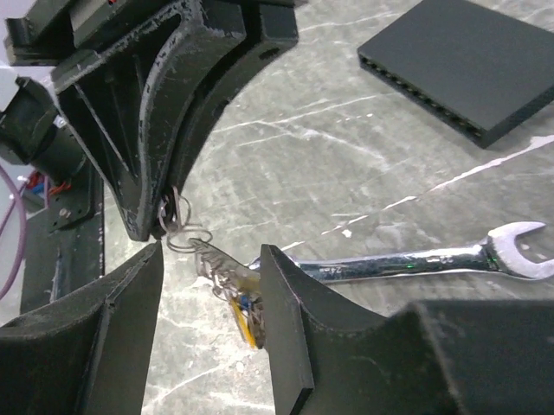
Would the black box @ [473, 62] survive a crop that discards the left half of the image? Yes.
If I flick the black box @ [473, 62] sideways toward whichever left-or-right border of the image is closest, does it go left or right? Right.
Where would you grab the wrench @ [493, 255], its right or left side, to pull it out toward the nearest side edge of the image? Right.
